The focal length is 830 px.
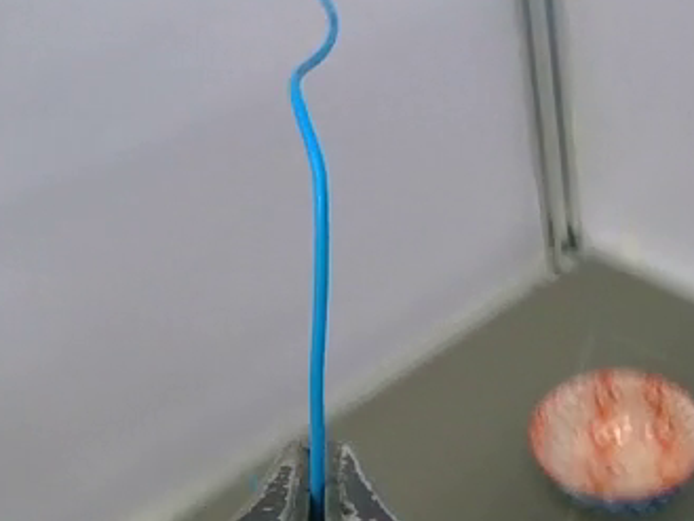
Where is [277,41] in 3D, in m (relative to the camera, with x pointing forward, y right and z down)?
(0.671, -0.055, -0.171)

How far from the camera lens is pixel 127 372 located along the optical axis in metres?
0.69

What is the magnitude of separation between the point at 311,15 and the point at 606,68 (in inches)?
11.07

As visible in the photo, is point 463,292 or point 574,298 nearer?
point 574,298

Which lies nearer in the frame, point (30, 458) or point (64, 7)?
point (64, 7)

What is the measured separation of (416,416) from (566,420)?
14.3 cm

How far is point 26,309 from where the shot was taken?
0.63m

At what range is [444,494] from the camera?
630 mm

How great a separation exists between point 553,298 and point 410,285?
0.14 meters

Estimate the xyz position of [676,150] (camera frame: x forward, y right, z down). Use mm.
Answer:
(746, 292, -96)

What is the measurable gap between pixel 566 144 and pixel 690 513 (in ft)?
1.35

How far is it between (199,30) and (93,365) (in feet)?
0.91

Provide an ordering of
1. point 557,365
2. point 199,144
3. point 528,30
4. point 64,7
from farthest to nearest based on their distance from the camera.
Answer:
point 528,30 → point 557,365 → point 199,144 → point 64,7

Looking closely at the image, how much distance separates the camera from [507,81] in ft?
2.66

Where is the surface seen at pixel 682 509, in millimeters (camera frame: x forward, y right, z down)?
(568, 237, 175)

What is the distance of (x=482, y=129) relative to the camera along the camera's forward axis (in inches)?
32.05

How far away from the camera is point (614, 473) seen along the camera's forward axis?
59.8 centimetres

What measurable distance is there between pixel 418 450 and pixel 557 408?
126mm

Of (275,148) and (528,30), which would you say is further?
(528,30)

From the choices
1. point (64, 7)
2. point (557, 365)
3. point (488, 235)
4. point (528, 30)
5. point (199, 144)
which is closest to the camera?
point (64, 7)

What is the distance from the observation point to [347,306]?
0.80 metres

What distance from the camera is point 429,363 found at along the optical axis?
0.77 m

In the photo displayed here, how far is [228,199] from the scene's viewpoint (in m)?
0.69
